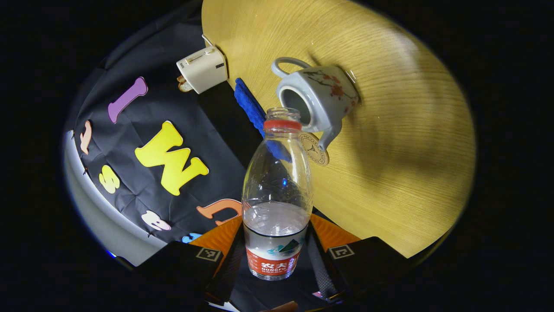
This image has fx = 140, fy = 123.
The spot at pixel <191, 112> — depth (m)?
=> That's 0.506 m.
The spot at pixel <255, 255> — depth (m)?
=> 0.095 m.
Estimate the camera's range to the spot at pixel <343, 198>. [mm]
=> I'd say 341 mm.
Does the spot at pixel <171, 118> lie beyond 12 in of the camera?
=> Yes.
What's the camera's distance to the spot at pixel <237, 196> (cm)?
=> Roughly 67.6 cm from the viewpoint.
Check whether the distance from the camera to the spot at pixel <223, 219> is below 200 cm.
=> Yes.
